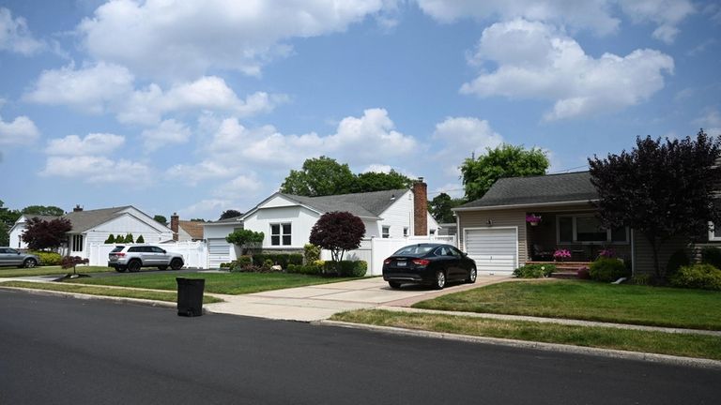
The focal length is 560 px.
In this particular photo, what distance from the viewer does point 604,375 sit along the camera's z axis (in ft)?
23.4

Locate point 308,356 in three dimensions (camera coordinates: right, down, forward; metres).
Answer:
(-0.77, 2.28, 8.26)

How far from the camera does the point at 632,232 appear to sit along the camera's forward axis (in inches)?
774

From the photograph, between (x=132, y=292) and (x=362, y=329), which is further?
(x=132, y=292)

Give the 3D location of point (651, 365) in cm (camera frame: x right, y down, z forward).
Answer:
(403, 226, 778)

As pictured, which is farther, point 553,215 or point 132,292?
point 553,215

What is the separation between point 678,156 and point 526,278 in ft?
21.9

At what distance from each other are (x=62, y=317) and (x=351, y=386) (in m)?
9.20

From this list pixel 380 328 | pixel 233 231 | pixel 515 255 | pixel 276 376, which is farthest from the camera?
pixel 233 231

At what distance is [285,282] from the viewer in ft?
68.1

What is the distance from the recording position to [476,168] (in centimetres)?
5038

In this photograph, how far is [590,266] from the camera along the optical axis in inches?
762

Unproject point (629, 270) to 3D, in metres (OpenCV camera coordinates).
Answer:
(9.44, 2.39, 19.67)

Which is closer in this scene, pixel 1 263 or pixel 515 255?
pixel 515 255

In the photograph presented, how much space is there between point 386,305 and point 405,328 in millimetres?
3480

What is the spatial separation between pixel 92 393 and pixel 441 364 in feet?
14.3

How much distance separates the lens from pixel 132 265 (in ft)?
106

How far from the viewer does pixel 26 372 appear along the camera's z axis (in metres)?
7.09

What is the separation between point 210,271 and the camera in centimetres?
3003

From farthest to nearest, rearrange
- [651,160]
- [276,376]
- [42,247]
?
[42,247], [651,160], [276,376]

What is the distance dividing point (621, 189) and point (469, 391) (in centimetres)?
1334

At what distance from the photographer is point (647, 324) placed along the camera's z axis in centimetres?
1035

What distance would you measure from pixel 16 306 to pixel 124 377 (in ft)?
35.3
